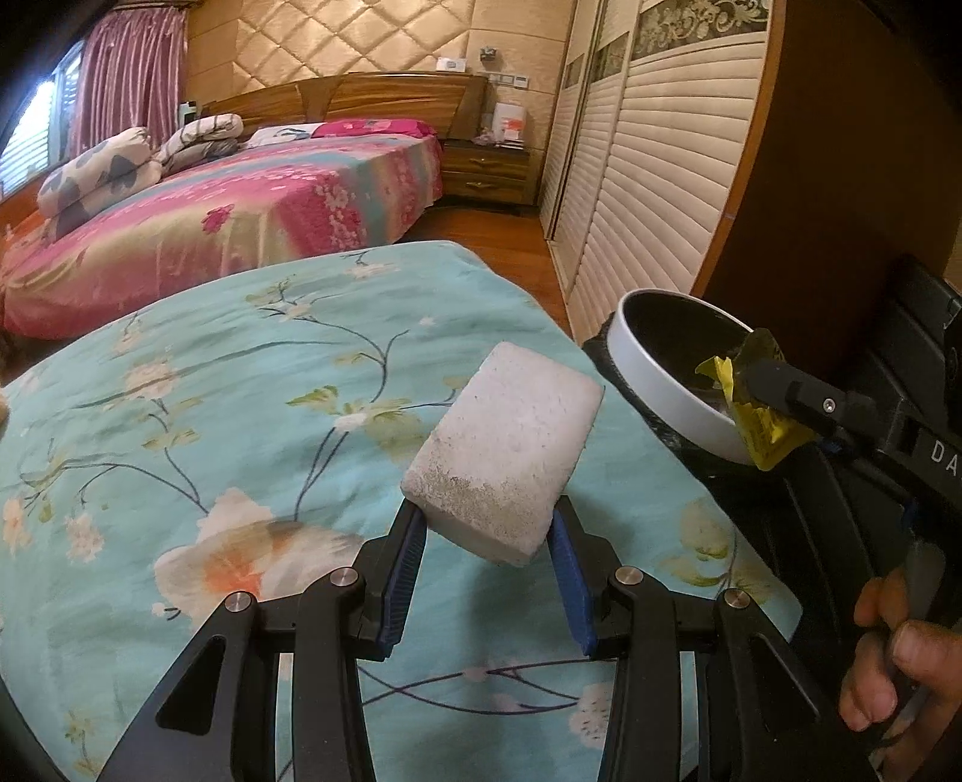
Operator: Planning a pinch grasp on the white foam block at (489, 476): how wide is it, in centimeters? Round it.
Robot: 4 centimeters
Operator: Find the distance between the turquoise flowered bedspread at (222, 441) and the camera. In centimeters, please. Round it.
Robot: 18 centimeters
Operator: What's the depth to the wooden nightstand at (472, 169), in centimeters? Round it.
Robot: 170 centimeters
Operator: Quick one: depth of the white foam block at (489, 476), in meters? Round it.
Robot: 0.11 meters
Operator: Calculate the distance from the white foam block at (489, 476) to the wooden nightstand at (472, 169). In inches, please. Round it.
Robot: 81 inches
